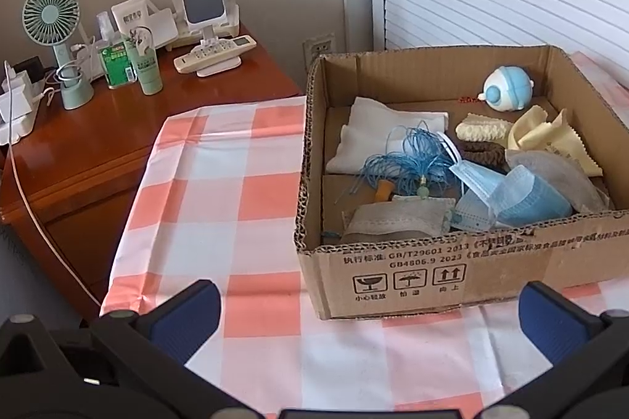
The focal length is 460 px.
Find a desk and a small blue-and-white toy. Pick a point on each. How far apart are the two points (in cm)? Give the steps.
Desk: at (227, 193), depth ≈ 40.2 cm
Small blue-and-white toy: at (508, 88), depth ≈ 42.7 cm
Gap across the image ≈ 28.1 cm
Depth gap = 42.7 − 40.2 = 2.5 cm
Distance = √(gap across the image² + depth gap²) = √(28.1² + 2.5²) = 28.2 cm
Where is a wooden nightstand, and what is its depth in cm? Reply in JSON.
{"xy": [86, 145], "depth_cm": 56.7}
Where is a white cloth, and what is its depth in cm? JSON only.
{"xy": [385, 128], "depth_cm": 42.1}
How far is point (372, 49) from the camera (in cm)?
113.2
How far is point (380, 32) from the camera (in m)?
1.072
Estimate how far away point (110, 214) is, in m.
0.575
